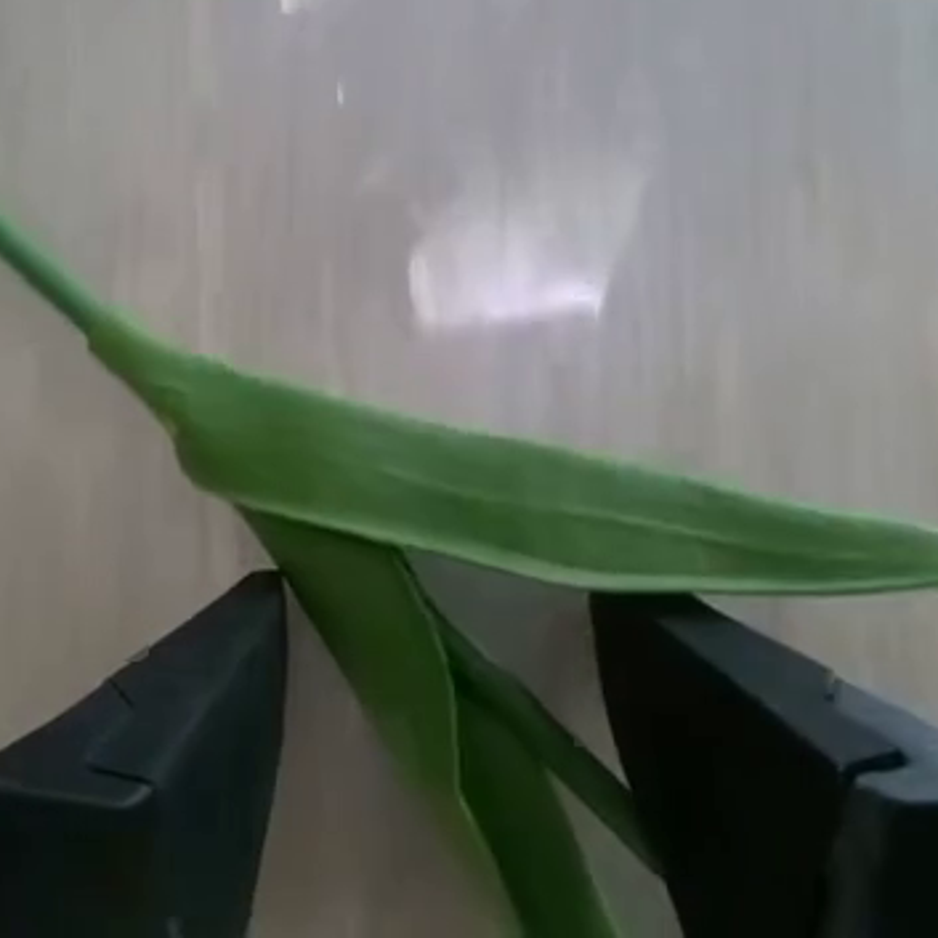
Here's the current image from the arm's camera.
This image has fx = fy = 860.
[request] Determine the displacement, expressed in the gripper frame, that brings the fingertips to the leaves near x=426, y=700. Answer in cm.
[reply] left: 0.5 cm / down: 0.3 cm / back: 1.5 cm
